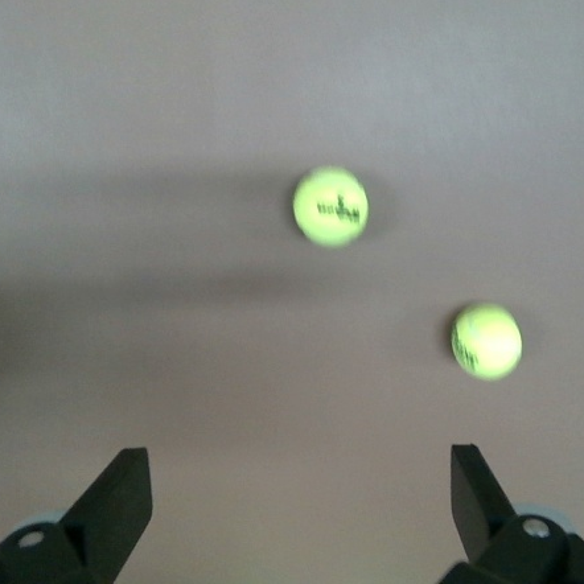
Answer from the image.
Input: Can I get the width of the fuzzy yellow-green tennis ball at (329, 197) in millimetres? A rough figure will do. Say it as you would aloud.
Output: Sixty-seven millimetres.
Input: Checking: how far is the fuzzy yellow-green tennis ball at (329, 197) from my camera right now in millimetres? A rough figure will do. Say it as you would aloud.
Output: Four hundred fifty-one millimetres.
